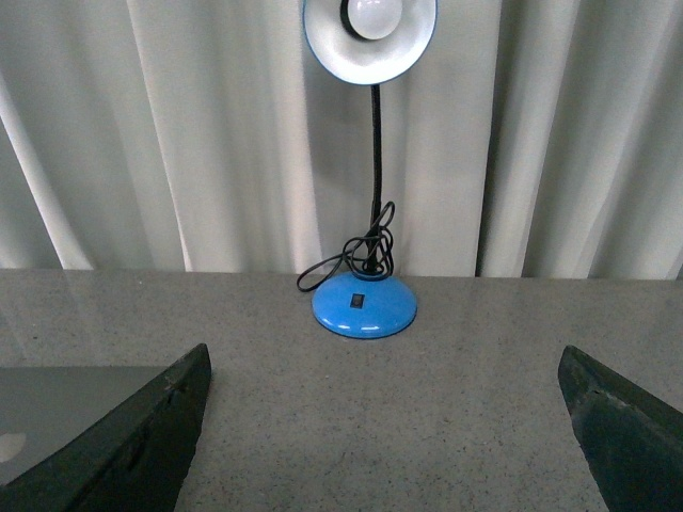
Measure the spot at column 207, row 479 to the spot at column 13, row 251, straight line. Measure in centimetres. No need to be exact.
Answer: about 54 centimetres
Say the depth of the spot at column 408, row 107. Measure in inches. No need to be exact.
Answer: about 21 inches
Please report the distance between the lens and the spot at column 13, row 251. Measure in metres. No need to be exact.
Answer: about 0.66 metres
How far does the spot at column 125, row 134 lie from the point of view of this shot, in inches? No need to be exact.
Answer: about 23 inches
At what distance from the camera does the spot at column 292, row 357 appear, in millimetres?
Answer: about 491 millimetres
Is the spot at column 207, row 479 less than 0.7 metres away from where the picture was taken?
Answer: yes
